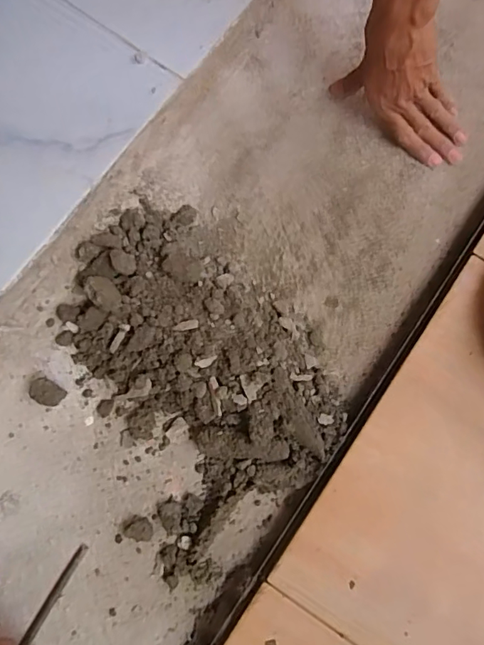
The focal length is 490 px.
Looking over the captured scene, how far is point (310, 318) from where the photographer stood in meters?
0.543

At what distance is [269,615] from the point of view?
0.447 m

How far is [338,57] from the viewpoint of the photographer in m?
0.613

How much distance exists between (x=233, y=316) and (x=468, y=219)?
1.002 feet

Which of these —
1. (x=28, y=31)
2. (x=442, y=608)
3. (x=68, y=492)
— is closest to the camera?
(x=442, y=608)

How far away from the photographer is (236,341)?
19.63 inches

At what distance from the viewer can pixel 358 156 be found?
0.585 m

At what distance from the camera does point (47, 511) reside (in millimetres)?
511

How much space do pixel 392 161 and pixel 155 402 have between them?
1.284ft

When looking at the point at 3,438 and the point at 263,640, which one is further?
the point at 3,438

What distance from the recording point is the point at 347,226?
0.565m

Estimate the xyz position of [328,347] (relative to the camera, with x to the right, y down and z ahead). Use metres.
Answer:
(0.100, 0.029, 0.536)

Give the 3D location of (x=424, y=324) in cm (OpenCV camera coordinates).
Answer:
(19.4, 0.3, 49.8)

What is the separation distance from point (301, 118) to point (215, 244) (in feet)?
0.622

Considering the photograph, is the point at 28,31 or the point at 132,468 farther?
the point at 28,31

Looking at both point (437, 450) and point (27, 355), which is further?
point (27, 355)

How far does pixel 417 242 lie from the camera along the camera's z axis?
559mm

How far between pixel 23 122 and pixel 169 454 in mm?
383

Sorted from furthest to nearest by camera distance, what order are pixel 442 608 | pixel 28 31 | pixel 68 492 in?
pixel 28 31 > pixel 68 492 > pixel 442 608

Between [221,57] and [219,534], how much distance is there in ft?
1.801

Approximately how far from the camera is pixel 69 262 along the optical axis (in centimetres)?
56.8

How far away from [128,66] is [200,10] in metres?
0.107

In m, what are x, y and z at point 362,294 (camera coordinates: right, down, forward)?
(0.140, -0.030, 0.547)
